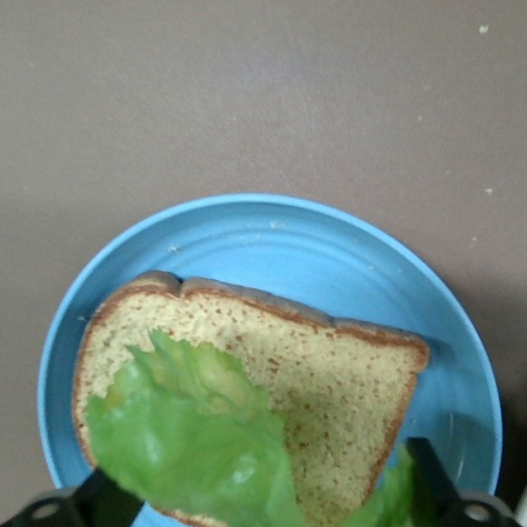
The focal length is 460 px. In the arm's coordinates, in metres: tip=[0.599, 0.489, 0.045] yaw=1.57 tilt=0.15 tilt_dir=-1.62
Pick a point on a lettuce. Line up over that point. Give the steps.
Lettuce: at (184, 432)
Spot straight below the gripper: (281, 449)
Error right in the picture: about -0.015 m
Error up in the picture: about 0.027 m
Picture right, in the arm's axes = (cos(yaw), sin(yaw)) = (cos(1.57), sin(1.57)) = (0.001, 1.000)
Picture up, in the arm's axes = (-sin(yaw), cos(yaw)) = (-1.000, 0.001)
Move = error right * picture right + error up * picture up = -0.015 * (0.001, 1.000) + 0.027 * (-1.000, 0.001) = (-0.027, -0.015) m
New position = tip + move = (0.599, 0.489) + (-0.027, -0.015) = (0.572, 0.474) m
Distance to move = sqrt((-0.027)^2 + (-0.015)^2) = 0.031 m
Lined up to begin with (within 0.02 m)? 0.031 >= 0.02, so no
